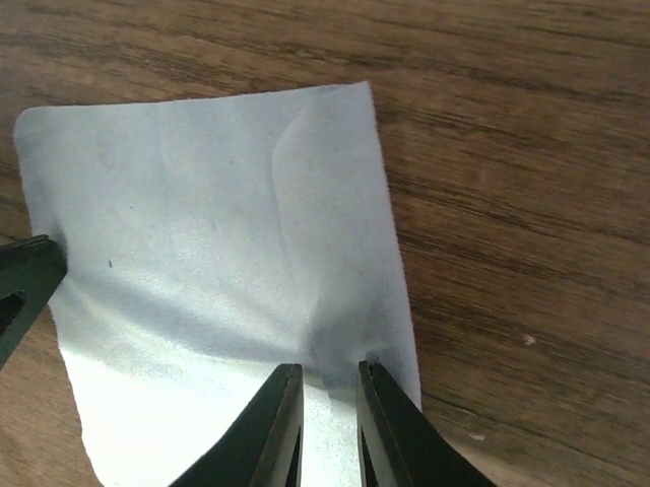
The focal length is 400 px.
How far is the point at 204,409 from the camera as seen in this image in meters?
0.12

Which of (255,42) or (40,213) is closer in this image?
(255,42)

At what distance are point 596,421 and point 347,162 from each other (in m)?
0.08

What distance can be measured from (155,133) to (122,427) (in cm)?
9.8

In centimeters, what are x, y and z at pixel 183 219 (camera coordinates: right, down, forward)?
(-3.6, -0.6, 10.3)

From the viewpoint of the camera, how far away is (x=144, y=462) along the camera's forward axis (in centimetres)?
13.2

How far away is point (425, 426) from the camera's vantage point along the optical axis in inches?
2.49

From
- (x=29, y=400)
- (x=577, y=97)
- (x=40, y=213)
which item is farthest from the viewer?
(x=29, y=400)

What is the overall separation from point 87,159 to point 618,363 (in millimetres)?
136

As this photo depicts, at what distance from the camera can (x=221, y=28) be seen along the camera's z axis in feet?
0.29

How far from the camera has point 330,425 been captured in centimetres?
10.4

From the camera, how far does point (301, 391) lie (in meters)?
0.09

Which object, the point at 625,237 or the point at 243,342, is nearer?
the point at 625,237

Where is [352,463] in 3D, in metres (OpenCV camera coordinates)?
(0.008, 0.058, 0.104)

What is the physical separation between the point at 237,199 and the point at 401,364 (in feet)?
0.18

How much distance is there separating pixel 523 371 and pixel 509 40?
2.64 inches

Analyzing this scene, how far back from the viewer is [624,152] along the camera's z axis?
7.0 centimetres

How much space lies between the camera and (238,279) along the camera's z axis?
102 mm

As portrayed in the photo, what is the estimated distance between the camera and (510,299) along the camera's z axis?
0.08 meters

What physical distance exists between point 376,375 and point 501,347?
0.092 ft

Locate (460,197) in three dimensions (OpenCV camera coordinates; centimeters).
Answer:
(2.8, -0.9, 8.1)

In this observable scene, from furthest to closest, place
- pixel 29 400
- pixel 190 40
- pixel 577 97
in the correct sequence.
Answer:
pixel 29 400 → pixel 190 40 → pixel 577 97

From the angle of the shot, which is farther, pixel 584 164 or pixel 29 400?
pixel 29 400
